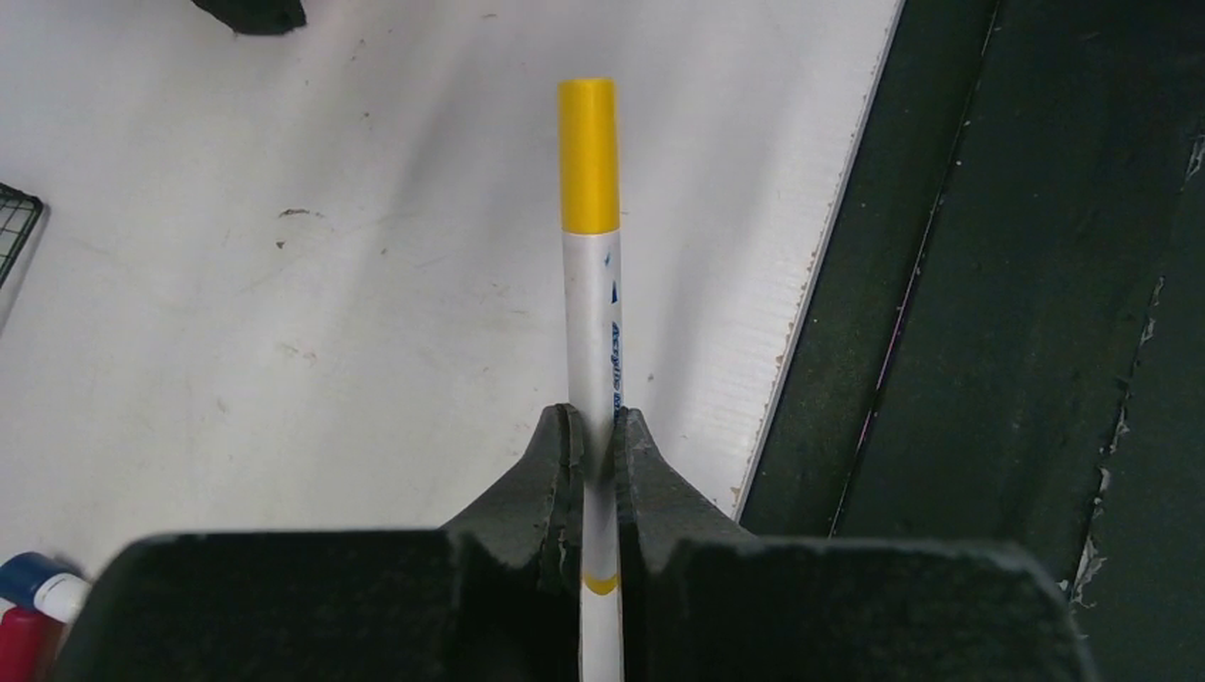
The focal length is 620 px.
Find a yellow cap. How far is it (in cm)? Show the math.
Location: (587, 93)
Edge pixels: (586, 80), (590, 233)
Apparent span = sqrt((590 - 586)**2 + (233 - 80)**2) = 153 px
Actual span ~ 3.0 cm
Distance from the camera = focal length * actual span / apparent span = 620 * 3.0 / 153 = 12.2 cm
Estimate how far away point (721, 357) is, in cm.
20.8
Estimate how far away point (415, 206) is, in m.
0.264
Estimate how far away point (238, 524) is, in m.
0.256
